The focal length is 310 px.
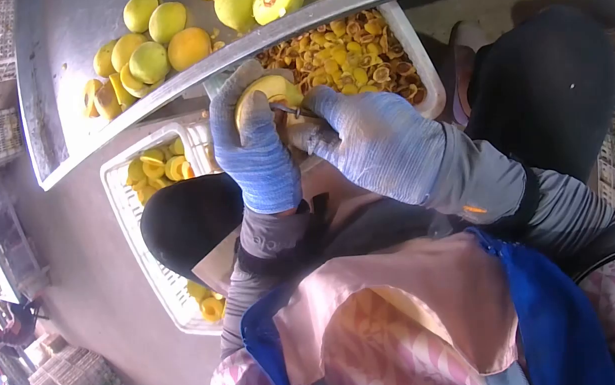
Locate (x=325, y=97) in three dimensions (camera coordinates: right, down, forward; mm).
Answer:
(13, -73, 229)

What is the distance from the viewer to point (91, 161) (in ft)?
3.664

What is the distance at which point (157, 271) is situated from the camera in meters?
0.781

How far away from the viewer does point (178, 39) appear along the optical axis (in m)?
0.337

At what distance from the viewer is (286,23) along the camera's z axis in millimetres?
276

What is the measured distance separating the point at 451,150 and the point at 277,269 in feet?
0.697

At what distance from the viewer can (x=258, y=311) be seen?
10.95 inches

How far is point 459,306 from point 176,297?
2.784 ft

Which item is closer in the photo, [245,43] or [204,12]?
[245,43]

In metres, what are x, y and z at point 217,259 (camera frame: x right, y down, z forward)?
(-0.121, 0.091, 0.394)

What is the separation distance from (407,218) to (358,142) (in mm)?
168

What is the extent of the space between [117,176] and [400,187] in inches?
31.05

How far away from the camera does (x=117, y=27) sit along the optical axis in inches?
15.53

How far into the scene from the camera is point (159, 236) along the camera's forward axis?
0.389 meters

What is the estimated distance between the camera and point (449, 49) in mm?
592

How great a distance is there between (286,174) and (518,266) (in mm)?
197

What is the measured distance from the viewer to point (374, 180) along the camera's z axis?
22.6 cm

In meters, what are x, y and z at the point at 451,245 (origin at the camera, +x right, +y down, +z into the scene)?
(0.115, 0.044, 0.225)

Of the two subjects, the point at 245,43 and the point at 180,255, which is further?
the point at 180,255

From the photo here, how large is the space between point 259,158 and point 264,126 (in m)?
0.029
